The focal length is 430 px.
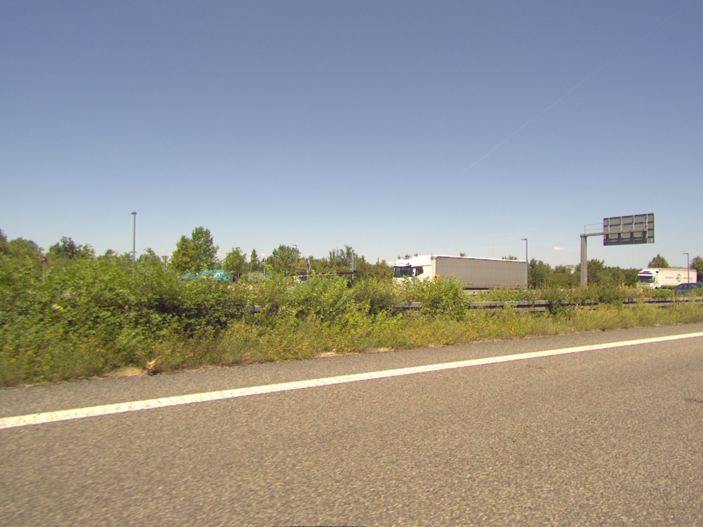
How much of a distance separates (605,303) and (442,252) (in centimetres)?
2838

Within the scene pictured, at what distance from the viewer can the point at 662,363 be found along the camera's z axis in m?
7.52

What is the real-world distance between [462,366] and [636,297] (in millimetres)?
10984

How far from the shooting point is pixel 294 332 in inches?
294

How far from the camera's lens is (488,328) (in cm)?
1015

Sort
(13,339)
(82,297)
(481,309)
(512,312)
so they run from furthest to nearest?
(512,312) → (481,309) → (82,297) → (13,339)

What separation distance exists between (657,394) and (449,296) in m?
5.52

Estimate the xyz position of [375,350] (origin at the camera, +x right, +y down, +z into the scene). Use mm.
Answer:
(431, 1494, 7789)

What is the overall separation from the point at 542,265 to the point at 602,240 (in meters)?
23.5

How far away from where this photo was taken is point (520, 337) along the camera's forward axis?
972 cm

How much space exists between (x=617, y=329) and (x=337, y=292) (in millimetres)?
7792

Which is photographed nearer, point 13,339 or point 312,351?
point 13,339

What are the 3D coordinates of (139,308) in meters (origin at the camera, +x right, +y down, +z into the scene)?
(-3.41, 0.69, 6.76)

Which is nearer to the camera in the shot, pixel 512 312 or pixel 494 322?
pixel 494 322

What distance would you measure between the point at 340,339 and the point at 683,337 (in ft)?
27.8

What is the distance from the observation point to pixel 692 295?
1722cm

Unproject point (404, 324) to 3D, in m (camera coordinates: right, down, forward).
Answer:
(1.08, 1.20, 8.91)

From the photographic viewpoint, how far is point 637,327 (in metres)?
12.2

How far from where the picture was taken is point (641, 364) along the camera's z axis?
285 inches

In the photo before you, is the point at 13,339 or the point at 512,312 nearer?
the point at 13,339

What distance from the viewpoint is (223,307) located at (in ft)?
25.1

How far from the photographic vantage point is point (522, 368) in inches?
265

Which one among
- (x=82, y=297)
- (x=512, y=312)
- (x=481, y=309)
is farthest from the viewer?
(x=512, y=312)
